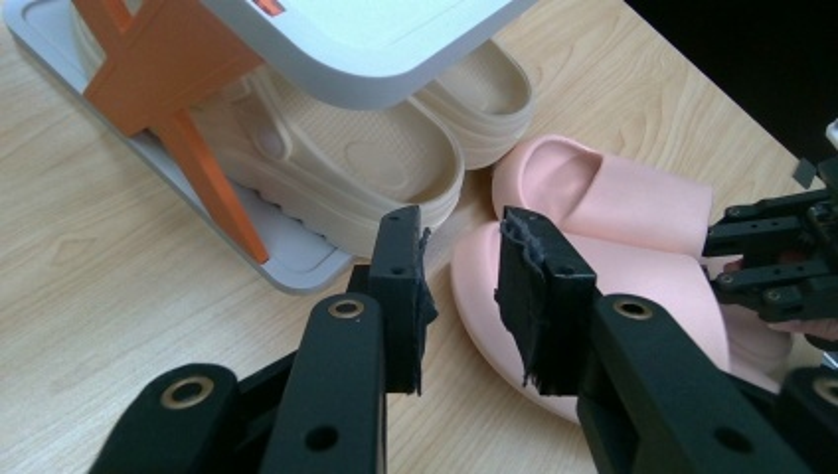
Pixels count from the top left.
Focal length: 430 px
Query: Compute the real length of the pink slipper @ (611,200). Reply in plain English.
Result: The length of the pink slipper @ (611,200) is about 136mm.
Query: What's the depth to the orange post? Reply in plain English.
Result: The camera depth at the orange post is 147mm.
